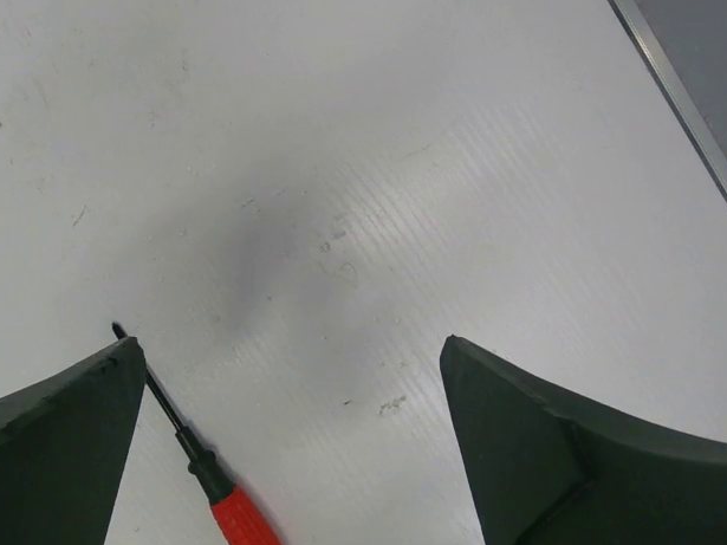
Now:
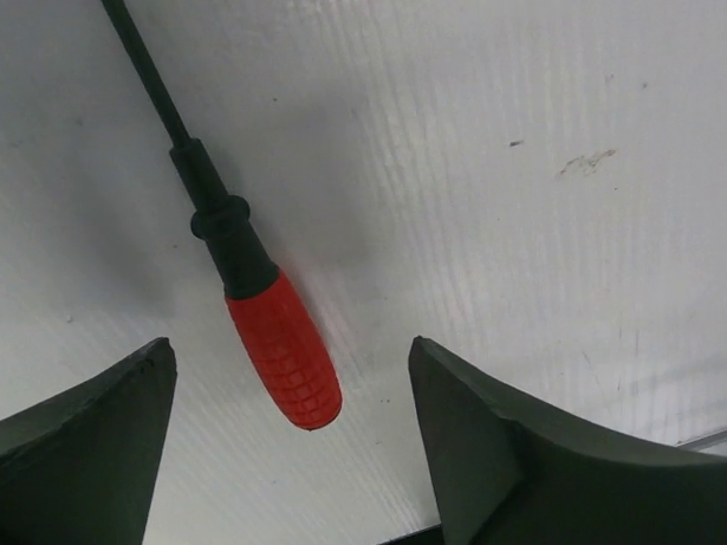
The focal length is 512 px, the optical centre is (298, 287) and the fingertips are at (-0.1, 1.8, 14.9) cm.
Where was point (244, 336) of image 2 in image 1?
[221, 528]
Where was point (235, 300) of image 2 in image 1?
[214, 505]
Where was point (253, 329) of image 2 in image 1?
[224, 521]
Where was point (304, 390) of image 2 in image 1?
out of view
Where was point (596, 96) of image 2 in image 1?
[380, 372]
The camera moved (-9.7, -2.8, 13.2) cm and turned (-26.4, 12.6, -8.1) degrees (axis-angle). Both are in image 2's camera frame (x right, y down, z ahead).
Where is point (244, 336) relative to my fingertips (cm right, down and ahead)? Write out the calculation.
Match in image 1: (221, 528)
Lens distortion: small
With the camera's turn undone = (221, 528) rotated by (26.4, -12.6, 8.1) degrees = (95, 262)
Shift in x = 95 - 244 = -149 px
Pixels from centre = 95 - 298 = -203 px
Depth = (focal length * move right - pixels from centre * move ahead) / shift = (512 * (-9.7) - (-203) * 13.2) / (-149) = (-4966.4 - (-2679.6)) / (-149) = -2286.8 / (-149) = 15.3 cm
Right of the camera = (x - centre x) * depth / focal length = (244 - 298) * 15.3 / 512 = -1.6 cm
Down from the camera = (y - centre y) * depth / focal length = (336 - 287) * 15.3 / 512 = 1.5 cm
From the fingertips = (right, down, depth) - fingertips = (-1.6, 1.5, 15.3) - (-0.1, 1.8, 14.9) = (-1.5, -0.3, 0.4) cm
Between the fingers? maybe
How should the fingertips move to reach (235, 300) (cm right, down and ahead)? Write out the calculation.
Match in image 1: (214, 505)
Lens distortion: small
With the camera's turn undone = (214, 505) rotated by (26.4, -12.6, 8.1) degrees = (88, 241)
Shift in x = 88 - 235 = -147 px
Pixels from centre = 88 - 298 = -210 px
Depth = (focal length * move right - pixels from centre * move ahead) / shift = (512 * (-9.7) - (-210) * 13.2) / (-147) = (-4966.4 - (-2772)) / (-147) = -2194.4 / (-147) = 14.9 cm
Right of the camera = (x - centre x) * depth / focal length = (235 - 298) * 14.9 / 512 = -1.8 cm
Down from the camera = (y - centre y) * depth / focal length = (300 - 287) * 14.9 / 512 = 0.4 cm
From the fingertips = (right, down, depth) - fingertips = (-1.8, 0.4, 14.9) - (-0.1, 1.8, 14.9) = (-1.7, -1.4, 0.0) cm
Between the fingers? maybe
